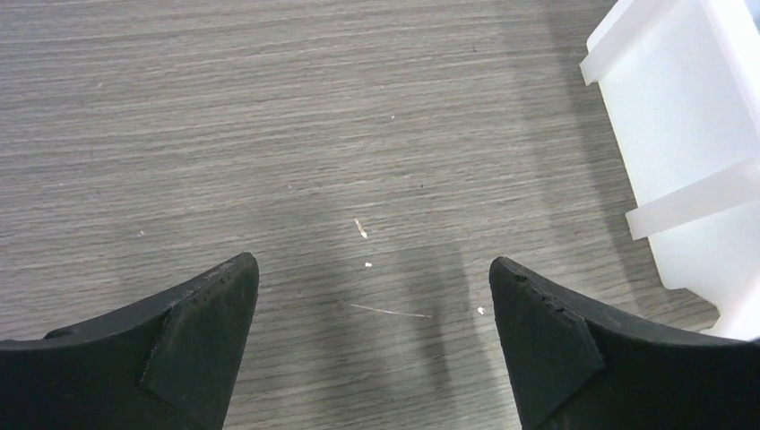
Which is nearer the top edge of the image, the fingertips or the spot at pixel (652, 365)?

The fingertips.

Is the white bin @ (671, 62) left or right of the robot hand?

Right.

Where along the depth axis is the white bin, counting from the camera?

About 17 cm.

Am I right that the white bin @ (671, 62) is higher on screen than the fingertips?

Yes.

